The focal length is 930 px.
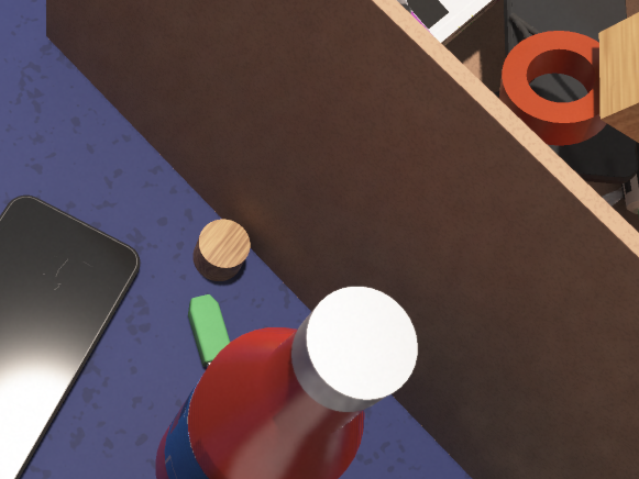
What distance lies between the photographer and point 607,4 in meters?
0.52

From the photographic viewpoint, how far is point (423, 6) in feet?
1.64

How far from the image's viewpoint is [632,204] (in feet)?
1.80

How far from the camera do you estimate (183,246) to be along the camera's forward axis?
485mm

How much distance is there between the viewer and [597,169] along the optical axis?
0.50m

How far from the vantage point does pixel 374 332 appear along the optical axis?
9.62 inches

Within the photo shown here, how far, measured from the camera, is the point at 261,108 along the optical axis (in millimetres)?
392

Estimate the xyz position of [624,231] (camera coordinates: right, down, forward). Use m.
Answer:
(0.094, -0.003, 0.291)

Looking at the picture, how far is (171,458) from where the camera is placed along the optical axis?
38.6 cm

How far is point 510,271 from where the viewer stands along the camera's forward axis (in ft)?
1.12
